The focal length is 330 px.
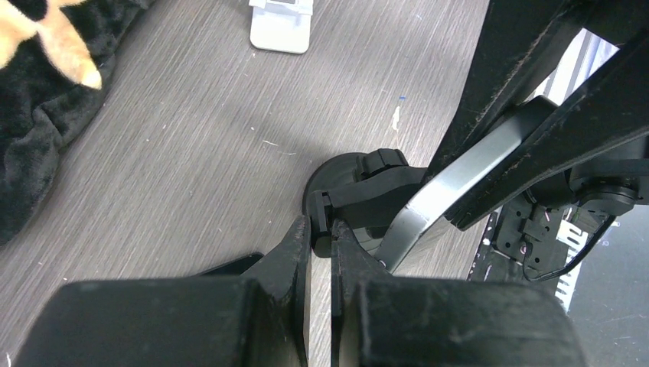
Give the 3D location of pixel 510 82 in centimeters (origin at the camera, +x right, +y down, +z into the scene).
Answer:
(4.8, -2.7, 8.5)

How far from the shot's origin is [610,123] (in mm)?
72

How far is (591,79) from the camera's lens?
0.237ft

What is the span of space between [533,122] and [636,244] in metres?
0.473

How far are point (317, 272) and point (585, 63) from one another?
21.22 inches

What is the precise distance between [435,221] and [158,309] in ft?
0.207

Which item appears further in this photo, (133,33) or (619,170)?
(133,33)

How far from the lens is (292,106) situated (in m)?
0.373

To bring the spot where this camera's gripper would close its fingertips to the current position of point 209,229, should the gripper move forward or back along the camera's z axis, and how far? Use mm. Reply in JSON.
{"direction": "forward", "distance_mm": 190}

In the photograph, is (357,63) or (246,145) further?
(357,63)

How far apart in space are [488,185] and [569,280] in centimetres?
39.4

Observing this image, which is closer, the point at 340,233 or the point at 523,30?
the point at 523,30

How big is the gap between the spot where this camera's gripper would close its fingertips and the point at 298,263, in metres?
0.059

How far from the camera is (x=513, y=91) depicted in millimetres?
86

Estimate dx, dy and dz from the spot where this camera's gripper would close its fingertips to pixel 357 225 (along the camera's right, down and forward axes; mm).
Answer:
(18, 1, 1)

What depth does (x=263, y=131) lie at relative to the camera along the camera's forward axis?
364 mm

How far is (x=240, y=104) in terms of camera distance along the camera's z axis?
364 millimetres

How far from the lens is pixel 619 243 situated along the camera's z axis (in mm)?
410

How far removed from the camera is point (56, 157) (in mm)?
289

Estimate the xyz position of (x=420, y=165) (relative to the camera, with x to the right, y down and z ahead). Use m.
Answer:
(0.113, -0.024, 0.387)

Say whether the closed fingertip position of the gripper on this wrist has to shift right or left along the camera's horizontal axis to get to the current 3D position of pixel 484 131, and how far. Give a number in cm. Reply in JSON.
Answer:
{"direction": "right", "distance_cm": 5.0}

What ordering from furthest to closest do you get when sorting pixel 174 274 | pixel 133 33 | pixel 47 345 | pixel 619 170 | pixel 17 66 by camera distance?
pixel 133 33 > pixel 174 274 > pixel 619 170 > pixel 17 66 > pixel 47 345

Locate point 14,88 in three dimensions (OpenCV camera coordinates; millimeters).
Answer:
(-232, -73, 246)

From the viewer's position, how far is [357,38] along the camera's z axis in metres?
0.399

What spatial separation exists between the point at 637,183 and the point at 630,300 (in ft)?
0.770

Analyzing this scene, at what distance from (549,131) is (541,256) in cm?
37.4

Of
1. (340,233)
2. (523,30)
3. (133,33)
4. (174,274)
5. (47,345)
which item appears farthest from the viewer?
(133,33)
